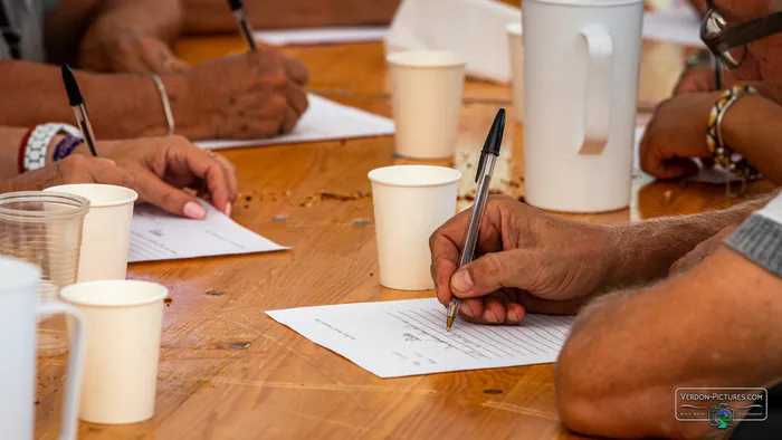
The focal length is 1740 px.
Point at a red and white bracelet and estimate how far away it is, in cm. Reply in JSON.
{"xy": [40, 144], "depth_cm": 130.4}
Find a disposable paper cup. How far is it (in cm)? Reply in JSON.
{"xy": [120, 347], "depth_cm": 90.7}
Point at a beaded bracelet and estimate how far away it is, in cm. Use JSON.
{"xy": [718, 141], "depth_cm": 134.6}
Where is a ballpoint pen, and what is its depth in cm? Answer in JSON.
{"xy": [479, 200], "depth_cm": 105.4}
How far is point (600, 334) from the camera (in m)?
0.92
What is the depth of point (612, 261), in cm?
105.4
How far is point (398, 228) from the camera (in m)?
1.11
